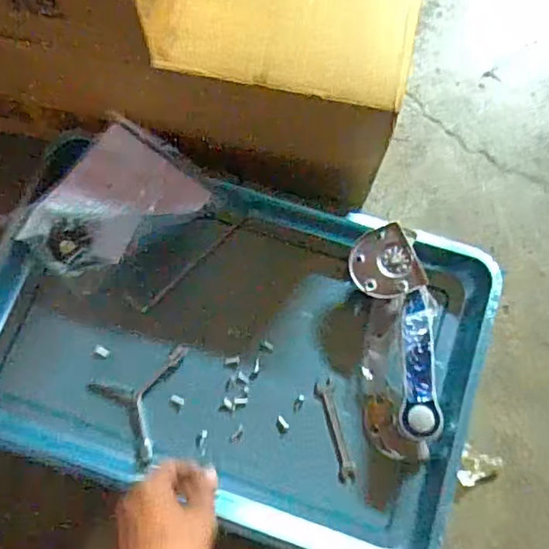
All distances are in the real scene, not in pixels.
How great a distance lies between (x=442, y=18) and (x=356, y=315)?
524mm

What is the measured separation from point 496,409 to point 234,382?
13.15 inches

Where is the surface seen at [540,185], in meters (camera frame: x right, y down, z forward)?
(0.380, -0.127, 0.854)

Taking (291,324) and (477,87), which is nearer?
(291,324)

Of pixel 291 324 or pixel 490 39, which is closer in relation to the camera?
pixel 291 324

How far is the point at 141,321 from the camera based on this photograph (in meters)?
0.706

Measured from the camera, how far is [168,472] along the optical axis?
48.3 cm

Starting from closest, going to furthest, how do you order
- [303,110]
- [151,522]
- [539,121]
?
[151,522] < [303,110] < [539,121]

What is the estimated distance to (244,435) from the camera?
2.220 ft

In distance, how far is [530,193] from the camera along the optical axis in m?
0.852

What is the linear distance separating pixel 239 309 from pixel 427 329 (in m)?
0.218

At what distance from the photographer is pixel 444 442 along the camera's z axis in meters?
0.650

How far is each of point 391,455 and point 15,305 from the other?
18.72 inches

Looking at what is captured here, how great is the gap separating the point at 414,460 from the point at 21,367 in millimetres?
465

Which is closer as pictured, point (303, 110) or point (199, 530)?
point (199, 530)

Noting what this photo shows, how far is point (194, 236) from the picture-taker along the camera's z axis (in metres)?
0.716

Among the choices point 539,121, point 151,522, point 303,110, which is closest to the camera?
point 151,522

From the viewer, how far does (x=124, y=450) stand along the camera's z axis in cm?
66.0

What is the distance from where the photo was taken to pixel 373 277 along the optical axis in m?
0.679

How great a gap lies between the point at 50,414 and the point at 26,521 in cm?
12.6

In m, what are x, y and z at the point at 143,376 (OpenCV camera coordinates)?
(-0.156, 0.122, 0.693)

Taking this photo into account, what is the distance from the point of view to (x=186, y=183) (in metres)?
0.715

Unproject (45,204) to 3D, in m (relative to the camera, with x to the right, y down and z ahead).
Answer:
(-0.273, -0.083, 0.693)
